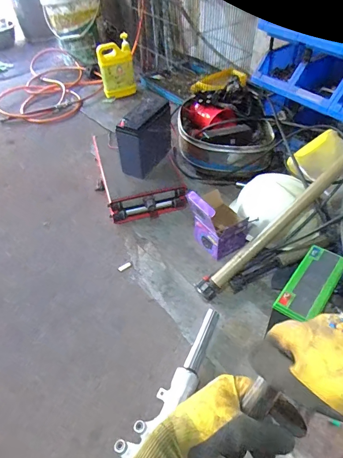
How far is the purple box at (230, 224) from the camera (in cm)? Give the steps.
Opposite edges: (186, 196), (246, 237)
Real size ≈ 19.3 cm
Size in the image = √((246 − 186)² + (237 − 196)²) = 73 px
Focal length ≈ 350 px
Depth = focal length × real size ÷ size in the image = 350 × 19.3 ÷ 73 = 92.5 cm
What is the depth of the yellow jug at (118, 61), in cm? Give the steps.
Opposite edges: (121, 33), (133, 94)
Real size ≈ 27.8 cm
Size in the image = √((133 − 121)² + (94 − 33)²) = 62 px
Depth = focal length × real size ÷ size in the image = 350 × 27.8 ÷ 62 = 156.9 cm
